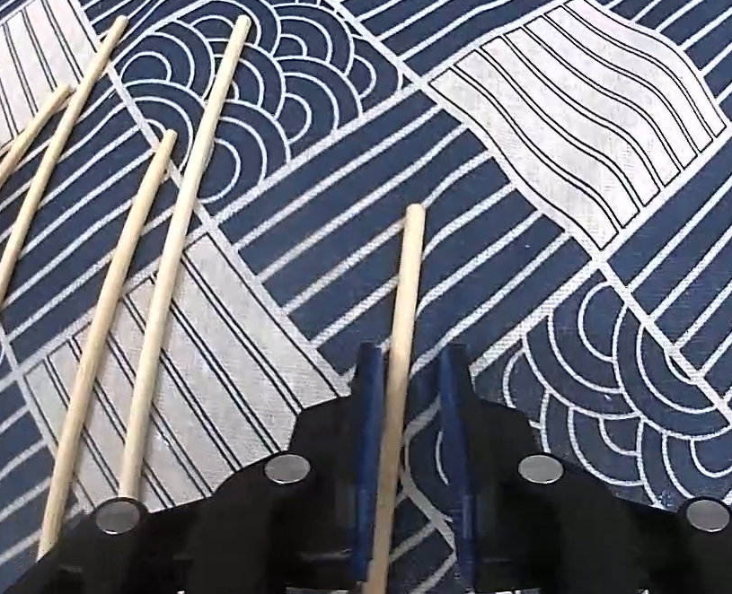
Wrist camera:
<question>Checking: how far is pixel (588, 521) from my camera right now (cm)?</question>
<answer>about 6.9 centimetres</answer>
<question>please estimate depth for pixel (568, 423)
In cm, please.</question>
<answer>about 12.5 centimetres</answer>
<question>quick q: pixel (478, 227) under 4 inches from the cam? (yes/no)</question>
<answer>no</answer>
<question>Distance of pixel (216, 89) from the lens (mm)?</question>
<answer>about 154 millimetres</answer>
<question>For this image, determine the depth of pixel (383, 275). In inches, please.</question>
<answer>about 5.4 inches</answer>
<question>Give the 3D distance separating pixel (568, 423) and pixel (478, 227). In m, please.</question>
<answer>about 0.055 metres</answer>
